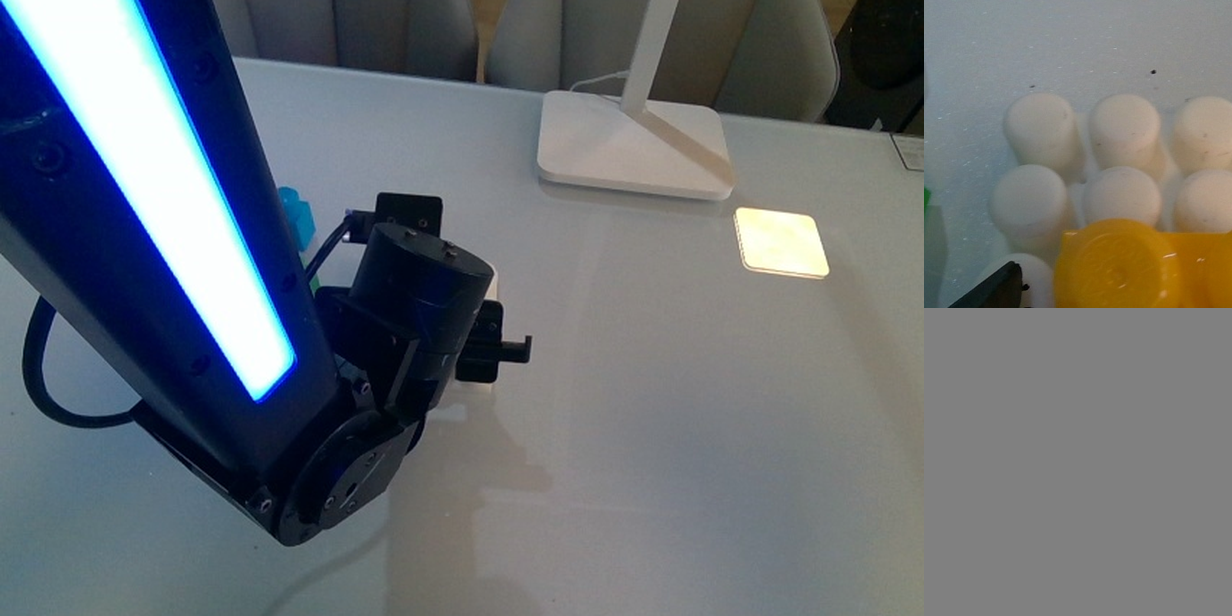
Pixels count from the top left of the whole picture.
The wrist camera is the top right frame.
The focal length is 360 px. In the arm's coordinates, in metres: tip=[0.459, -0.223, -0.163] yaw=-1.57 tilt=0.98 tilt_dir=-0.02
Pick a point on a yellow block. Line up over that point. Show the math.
Yellow block: at (1190, 292)
Where the gripper would land: (1157, 281)
Offset right in the picture ≈ 0.005 m
Offset up in the picture ≈ -0.006 m
Picture right, in the arm's axes = (cos(yaw), sin(yaw)) = (cos(-1.57), sin(-1.57)) = (0.001, -1.000)
Picture up, in the arm's axes = (-sin(yaw), cos(yaw)) = (1.000, 0.001)
Move = offset right · picture right + offset up · picture up = 0.005 · (0.001, -1.000) + (-0.006) · (1.000, 0.001) = (-0.006, -0.005) m
Target = tip + move = (0.459, -0.223) + (-0.006, -0.005) = (0.453, -0.228) m
Distance to move = √((-0.006)² + (-0.005)²) = 0.008 m
Lined up already (within 0.02 m)? 0.008 < 0.02, so yes
